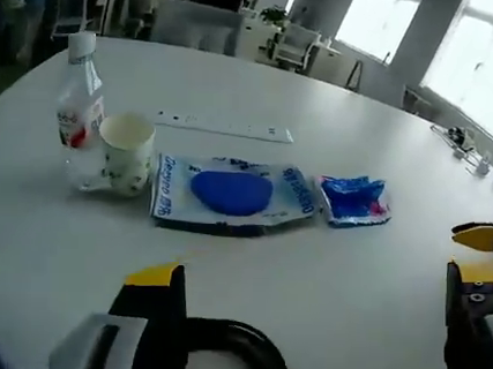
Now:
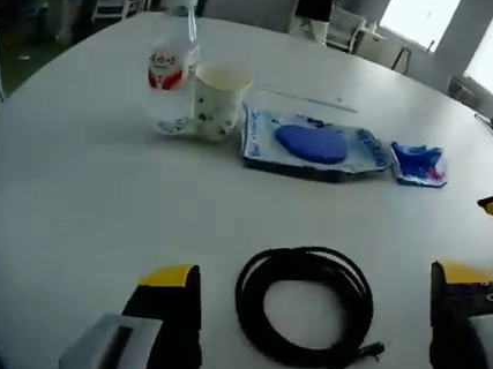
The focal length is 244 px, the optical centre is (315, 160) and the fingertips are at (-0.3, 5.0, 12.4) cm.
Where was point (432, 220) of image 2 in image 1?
[370, 264]
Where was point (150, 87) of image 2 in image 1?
[62, 143]
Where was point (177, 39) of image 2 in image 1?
[77, 94]
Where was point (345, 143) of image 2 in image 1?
[270, 187]
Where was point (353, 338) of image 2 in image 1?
out of view
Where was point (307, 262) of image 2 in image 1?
[218, 333]
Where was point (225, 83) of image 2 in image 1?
[124, 141]
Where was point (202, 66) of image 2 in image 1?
[106, 120]
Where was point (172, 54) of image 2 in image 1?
[73, 112]
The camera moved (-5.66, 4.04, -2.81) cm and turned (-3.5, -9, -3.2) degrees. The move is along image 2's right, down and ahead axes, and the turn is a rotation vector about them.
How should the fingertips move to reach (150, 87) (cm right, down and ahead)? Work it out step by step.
In image 1: (62, 143)
Lens distortion: too large to triangulate
Depth ≈ 21.6 cm
Right of the camera ≈ -18.3 cm
Down from the camera ≈ -8.1 cm
Offset = (right, down, depth) - fingertips = (-18.3, -8.1, 21.6) - (-0.3, 5.0, 12.4) = (-18.0, -13.1, 9.2) cm
Between the fingers? no
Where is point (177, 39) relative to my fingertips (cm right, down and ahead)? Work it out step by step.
In image 1: (77, 94)
Lens distortion: large, but it mostly cancels out here
With the camera's turn undone = (77, 94) rotated by (3.5, 9, 3.2) degrees = (143, 76)
Disparity in y = 76 - 39 = 37 px
Pixels from centre = 76 - 160 = -84 px
Depth = (focal length * move down - pixels from centre * move ahead) / disparity = (244 * 4.04 - (-84) * (-2.81)) / 37 = (985.76 - 236.04) / 37 = 749.72 / 37 = 20.3 cm
Right of the camera ≈ -14.5 cm
Down from the camera ≈ -12.7 cm
Offset = (right, down, depth) - fingertips = (-14.5, -12.7, 20.3) - (-0.3, 5.0, 12.4) = (-14.2, -17.7, 7.9) cm
Between the fingers? no
